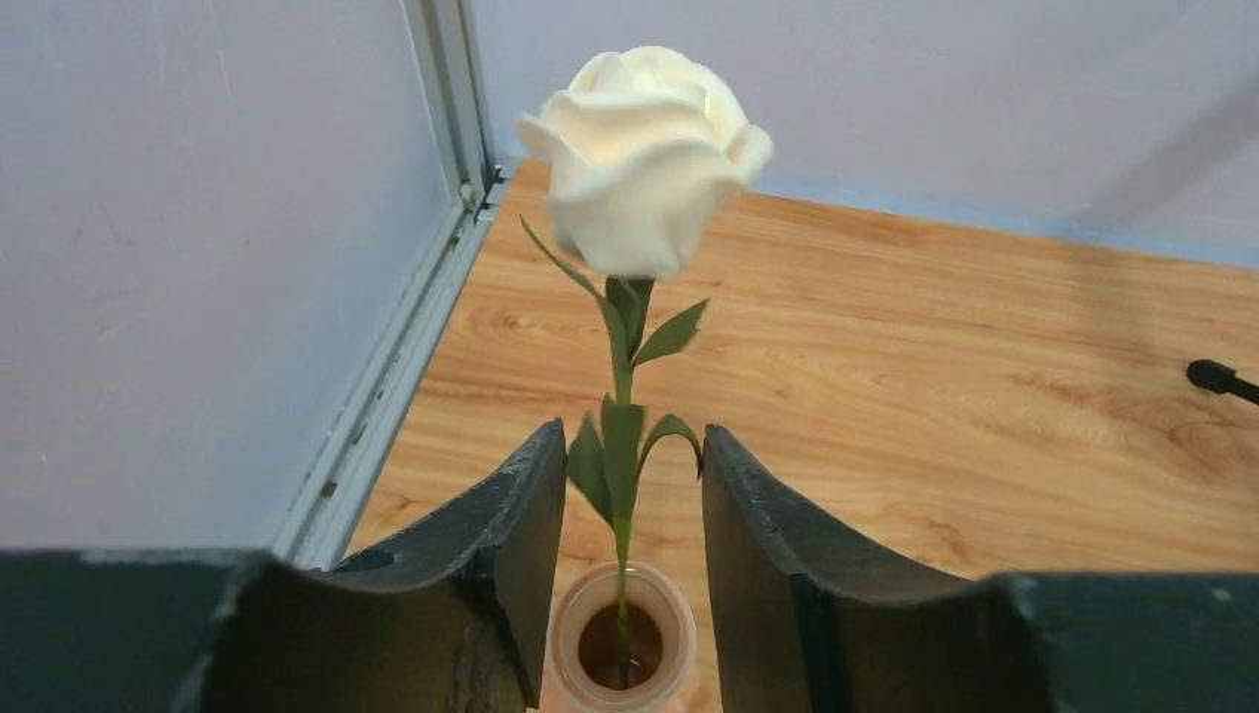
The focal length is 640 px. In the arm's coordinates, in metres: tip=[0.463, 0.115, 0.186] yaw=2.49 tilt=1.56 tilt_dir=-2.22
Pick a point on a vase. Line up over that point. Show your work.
Vase: pixel (584, 672)
Spot straight below the gripper: (630, 642)
Error right in the picture ≈ -0.012 m
Error up in the picture ≈ -0.040 m
Picture right, in the arm's axes = (cos(yaw), sin(yaw)) = (cos(2.49), sin(2.49)) = (-0.795, 0.606)
Picture up, in the arm's axes = (-sin(yaw), cos(yaw)) = (-0.606, -0.795)
Move = error right * picture right + error up * picture up = -0.012 * (-0.795, 0.606) + (-0.040) * (-0.606, -0.795) = (0.034, 0.025) m
New position = tip + move = (0.463, 0.115) + (0.034, 0.025) = (0.497, 0.140) m
Length of the move = sqrt(0.034^2 + 0.025^2) = 0.042 m
Lined up before moving (within 0.02 m)? 0.042 >= 0.02, so no
